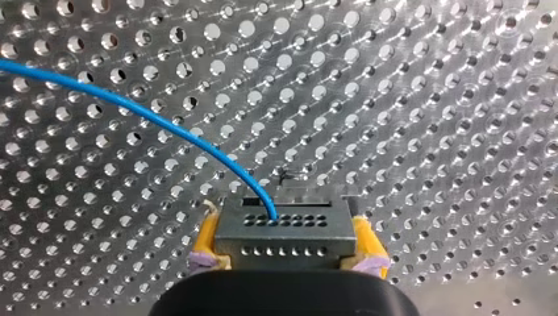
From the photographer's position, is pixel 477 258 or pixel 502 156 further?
pixel 477 258

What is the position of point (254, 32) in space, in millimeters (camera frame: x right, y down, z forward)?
(-15, -79, 229)

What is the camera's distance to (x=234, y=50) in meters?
0.235

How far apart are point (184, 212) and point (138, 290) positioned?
0.080 metres

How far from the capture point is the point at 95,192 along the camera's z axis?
272 millimetres

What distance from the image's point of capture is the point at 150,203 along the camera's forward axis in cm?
27.5

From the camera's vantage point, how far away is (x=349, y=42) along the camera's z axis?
9.10 inches

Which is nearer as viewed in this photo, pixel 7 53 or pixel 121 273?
pixel 7 53

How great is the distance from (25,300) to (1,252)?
0.046 meters

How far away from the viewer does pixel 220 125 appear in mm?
252

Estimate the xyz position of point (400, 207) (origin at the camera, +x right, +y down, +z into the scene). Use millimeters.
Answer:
(84, 27, 276)

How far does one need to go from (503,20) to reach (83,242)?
309mm

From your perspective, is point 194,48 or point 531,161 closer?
point 194,48

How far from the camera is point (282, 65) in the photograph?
236mm

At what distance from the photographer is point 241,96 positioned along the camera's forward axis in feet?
0.802

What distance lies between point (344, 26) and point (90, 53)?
0.149 m

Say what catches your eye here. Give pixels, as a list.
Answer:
- grey connector [287, 228]
- blue cable [165, 125]

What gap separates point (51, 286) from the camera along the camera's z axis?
305mm
